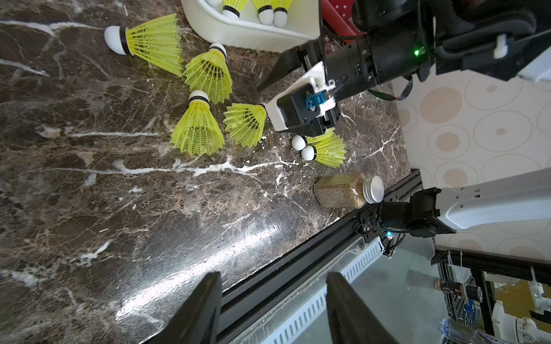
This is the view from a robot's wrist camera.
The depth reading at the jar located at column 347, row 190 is thirty-three centimetres.
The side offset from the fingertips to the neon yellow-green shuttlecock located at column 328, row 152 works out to eleven centimetres to the right.
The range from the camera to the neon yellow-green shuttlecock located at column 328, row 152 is thirty-seven centimetres.
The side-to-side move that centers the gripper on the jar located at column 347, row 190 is thirteen centimetres to the right.
